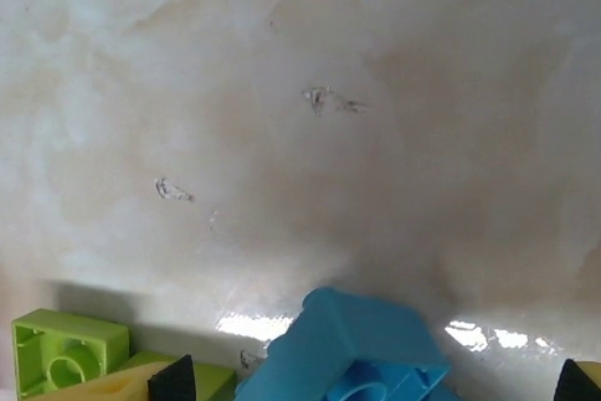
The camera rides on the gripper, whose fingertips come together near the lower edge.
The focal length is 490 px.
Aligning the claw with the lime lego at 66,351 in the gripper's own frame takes 9 cm left and 3 cm down.
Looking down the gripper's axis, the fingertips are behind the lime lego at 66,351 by 4 cm.
